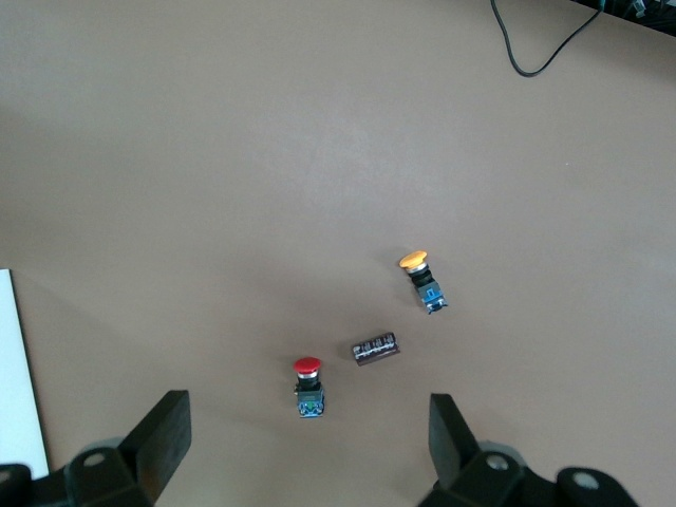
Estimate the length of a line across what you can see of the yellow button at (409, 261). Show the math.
Actual span ≈ 3.7 cm
Edges: (400, 266), (425, 254)
Span in pixels = √((425 − 400)² + (266 − 254)²) = 28 px
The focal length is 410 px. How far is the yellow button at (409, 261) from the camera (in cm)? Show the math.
Depth = focal length × actual span / span in pixels = 410 × 3.7 / 28 = 54.2 cm
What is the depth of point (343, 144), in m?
0.56
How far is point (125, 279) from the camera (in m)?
0.59
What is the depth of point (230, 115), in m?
0.56
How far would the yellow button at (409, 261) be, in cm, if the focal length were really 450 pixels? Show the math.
Depth = focal length × actual span / span in pixels = 450 × 3.7 / 28 = 59.5 cm
